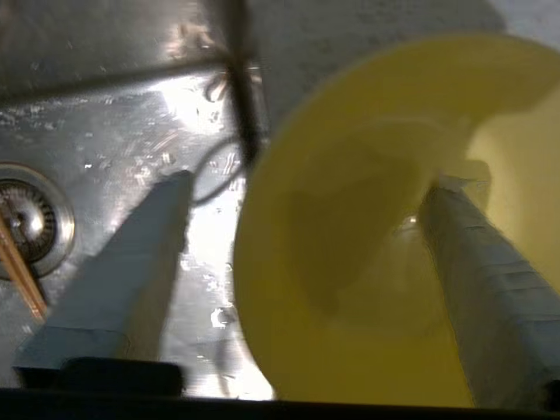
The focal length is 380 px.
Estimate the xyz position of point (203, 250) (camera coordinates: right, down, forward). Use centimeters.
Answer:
(-7.8, 4.1, 38.0)

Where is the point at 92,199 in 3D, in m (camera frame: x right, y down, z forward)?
(-0.184, -0.011, 0.365)

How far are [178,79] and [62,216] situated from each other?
6.91 inches

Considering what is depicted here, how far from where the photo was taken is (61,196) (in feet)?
1.189

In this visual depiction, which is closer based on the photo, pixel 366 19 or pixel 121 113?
pixel 366 19

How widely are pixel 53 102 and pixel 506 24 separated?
359 mm

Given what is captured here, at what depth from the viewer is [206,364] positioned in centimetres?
39.6

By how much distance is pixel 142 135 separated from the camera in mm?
359

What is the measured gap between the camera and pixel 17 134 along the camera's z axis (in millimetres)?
348

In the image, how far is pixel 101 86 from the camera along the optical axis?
1.125 ft

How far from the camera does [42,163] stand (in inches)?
14.00

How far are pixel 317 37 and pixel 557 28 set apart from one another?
9.8 centimetres

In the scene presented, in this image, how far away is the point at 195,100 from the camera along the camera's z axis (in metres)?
0.356

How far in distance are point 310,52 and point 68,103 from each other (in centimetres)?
28.8

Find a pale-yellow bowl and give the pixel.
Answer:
(410, 244)

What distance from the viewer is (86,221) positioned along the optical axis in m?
0.368

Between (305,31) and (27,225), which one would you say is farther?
(27,225)
